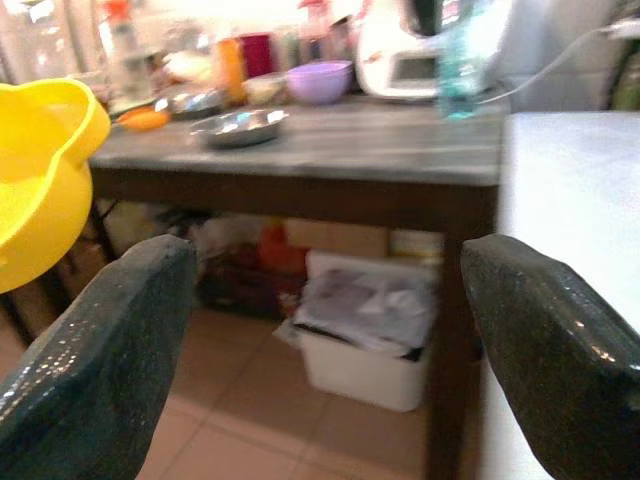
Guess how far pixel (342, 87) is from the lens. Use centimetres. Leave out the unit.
90.8
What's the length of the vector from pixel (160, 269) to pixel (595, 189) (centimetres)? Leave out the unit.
41.4
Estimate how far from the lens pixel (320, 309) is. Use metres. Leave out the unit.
0.996
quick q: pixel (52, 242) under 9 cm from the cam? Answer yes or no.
No.
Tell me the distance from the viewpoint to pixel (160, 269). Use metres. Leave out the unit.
0.077
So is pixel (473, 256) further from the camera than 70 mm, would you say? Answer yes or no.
Yes.
